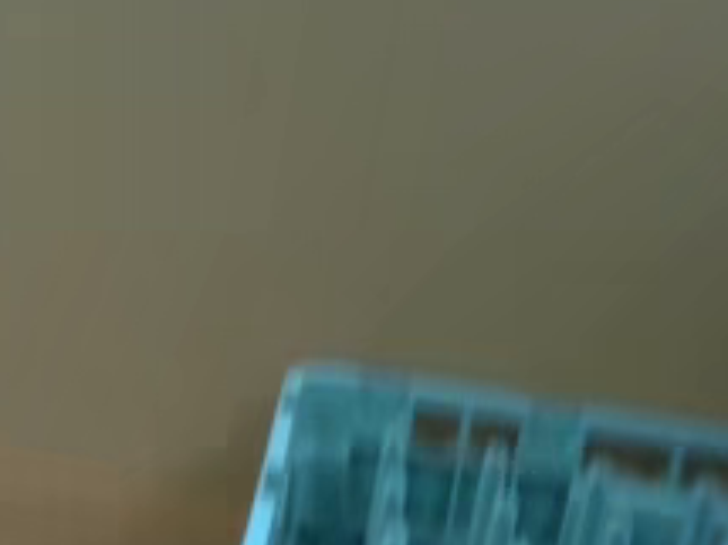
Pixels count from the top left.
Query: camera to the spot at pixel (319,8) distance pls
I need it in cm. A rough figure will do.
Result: 59 centimetres
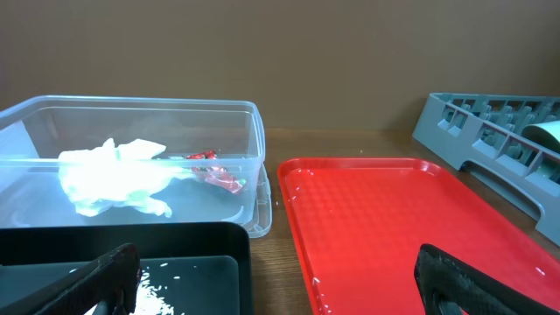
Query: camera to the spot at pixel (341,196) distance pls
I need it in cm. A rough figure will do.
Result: 42 centimetres
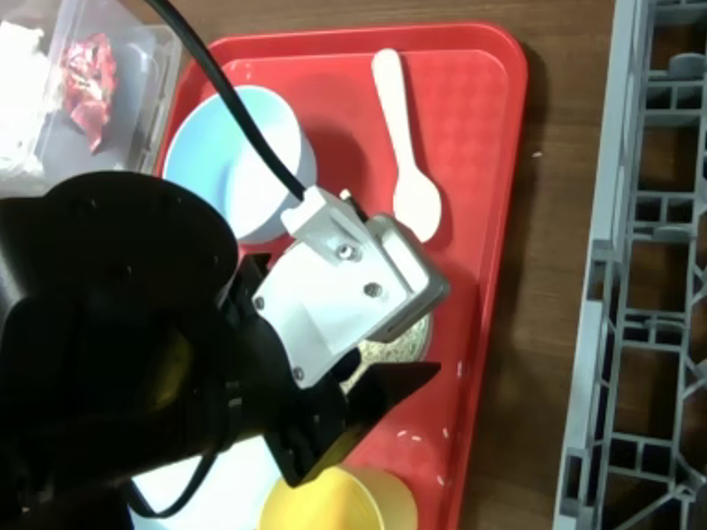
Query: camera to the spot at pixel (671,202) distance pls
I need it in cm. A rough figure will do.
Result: 33 centimetres
